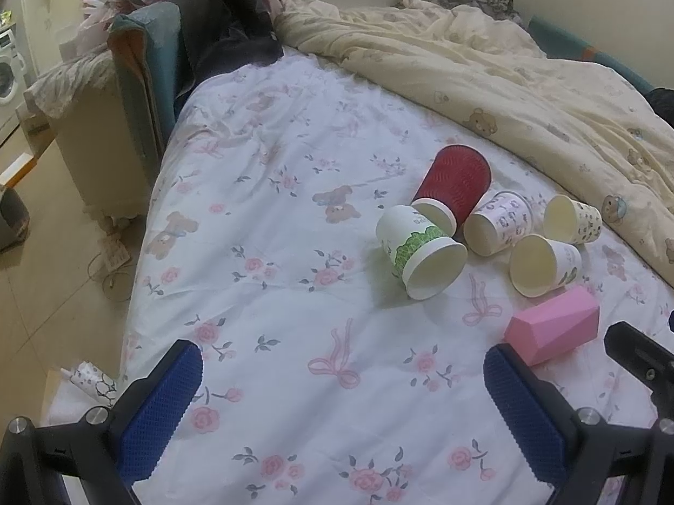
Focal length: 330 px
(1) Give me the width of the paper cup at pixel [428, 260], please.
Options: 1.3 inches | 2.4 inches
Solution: 2.4 inches
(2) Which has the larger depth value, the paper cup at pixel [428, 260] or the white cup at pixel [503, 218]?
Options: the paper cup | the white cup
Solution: the white cup
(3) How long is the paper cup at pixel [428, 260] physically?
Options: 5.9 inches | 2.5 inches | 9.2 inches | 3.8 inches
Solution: 3.8 inches
